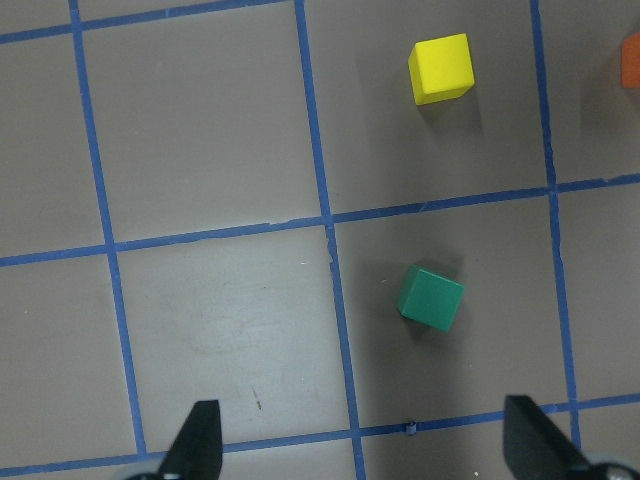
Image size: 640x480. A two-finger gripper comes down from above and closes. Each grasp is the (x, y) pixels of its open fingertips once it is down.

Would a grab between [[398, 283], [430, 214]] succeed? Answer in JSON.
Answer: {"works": false, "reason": "finger_hits_object"}

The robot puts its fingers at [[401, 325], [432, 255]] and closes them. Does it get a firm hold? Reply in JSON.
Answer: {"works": true}

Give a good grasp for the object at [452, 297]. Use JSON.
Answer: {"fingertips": [[389, 305], [462, 282]]}

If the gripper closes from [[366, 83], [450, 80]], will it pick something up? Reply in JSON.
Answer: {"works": false, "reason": "finger_hits_object"}

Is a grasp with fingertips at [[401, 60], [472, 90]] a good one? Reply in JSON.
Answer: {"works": true}

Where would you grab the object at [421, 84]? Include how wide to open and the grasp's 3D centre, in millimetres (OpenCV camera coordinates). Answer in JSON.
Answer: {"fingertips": [[432, 37], [440, 111]], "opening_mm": 74, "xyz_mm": [114, -169, 467]}

